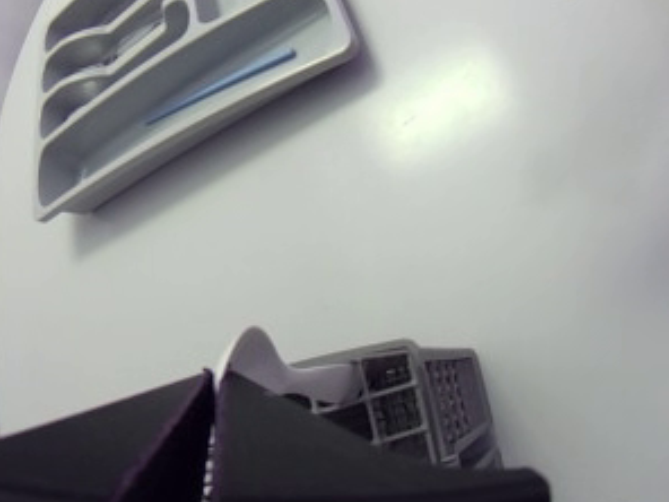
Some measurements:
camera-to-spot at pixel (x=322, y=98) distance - 38.1 centimeters.
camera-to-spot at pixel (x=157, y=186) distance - 45.3 centimeters.
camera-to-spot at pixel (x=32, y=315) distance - 53.0 centimeters.
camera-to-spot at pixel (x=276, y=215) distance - 38.4 centimeters.
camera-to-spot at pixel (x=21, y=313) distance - 54.3 centimeters.
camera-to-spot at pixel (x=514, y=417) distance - 28.1 centimeters.
